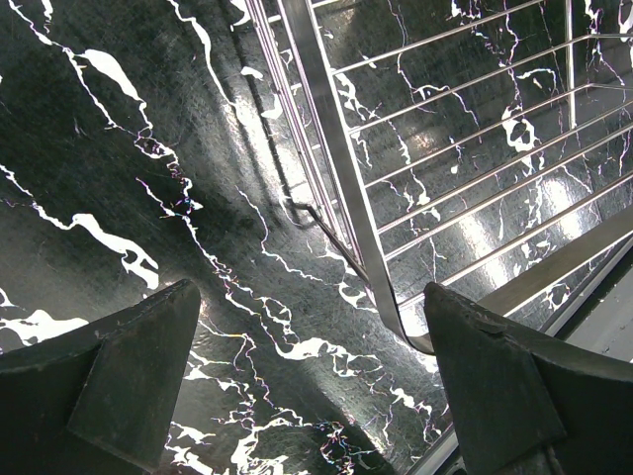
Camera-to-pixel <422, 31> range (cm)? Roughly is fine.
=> 23 centimetres
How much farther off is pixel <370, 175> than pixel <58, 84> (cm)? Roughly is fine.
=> 8 centimetres
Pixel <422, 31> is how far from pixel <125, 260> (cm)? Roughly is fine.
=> 21 centimetres
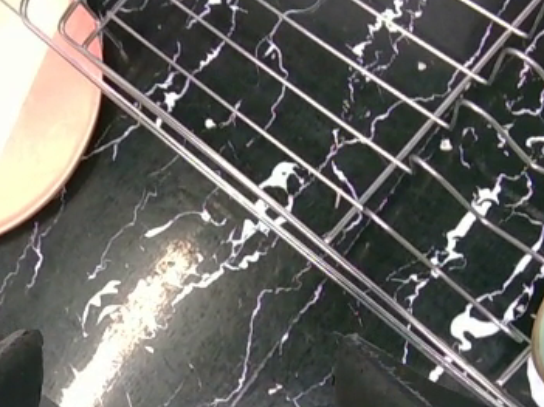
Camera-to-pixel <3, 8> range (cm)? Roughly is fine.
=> 42 centimetres
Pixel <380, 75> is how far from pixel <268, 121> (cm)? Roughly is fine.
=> 7 centimetres
